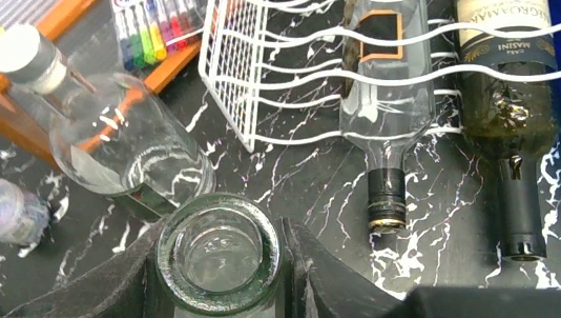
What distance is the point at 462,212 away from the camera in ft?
1.314

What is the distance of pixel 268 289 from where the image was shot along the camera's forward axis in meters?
0.112

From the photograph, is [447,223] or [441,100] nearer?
[447,223]

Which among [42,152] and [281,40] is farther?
[281,40]

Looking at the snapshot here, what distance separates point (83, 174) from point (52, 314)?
28.0 cm

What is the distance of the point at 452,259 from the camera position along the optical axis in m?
0.386

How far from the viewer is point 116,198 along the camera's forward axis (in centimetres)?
35.2

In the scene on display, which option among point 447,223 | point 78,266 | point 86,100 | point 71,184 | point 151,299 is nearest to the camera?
point 151,299

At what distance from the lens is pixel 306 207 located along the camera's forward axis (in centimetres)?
42.7

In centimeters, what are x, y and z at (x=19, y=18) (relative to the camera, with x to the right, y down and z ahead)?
(-22.3, -12.0, 37.7)

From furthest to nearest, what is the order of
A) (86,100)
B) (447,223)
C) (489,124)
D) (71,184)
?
(71,184)
(447,223)
(489,124)
(86,100)

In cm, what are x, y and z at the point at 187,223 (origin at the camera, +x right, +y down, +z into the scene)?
(-2.5, 1.7, 11.8)

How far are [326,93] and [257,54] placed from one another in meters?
0.089

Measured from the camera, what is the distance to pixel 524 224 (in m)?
0.339

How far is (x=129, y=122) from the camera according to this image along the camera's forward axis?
31.7 centimetres

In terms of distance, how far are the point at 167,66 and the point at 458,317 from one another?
0.495 metres

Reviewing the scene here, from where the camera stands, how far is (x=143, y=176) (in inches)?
13.33

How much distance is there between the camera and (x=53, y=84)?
0.866ft

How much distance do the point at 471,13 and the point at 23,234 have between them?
0.467 meters

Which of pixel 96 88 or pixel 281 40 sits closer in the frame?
pixel 96 88

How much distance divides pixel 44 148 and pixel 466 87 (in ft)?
1.250

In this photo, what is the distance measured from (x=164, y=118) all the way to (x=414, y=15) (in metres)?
0.232

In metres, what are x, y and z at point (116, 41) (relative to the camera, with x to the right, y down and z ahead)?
(-0.196, -0.139, 0.533)
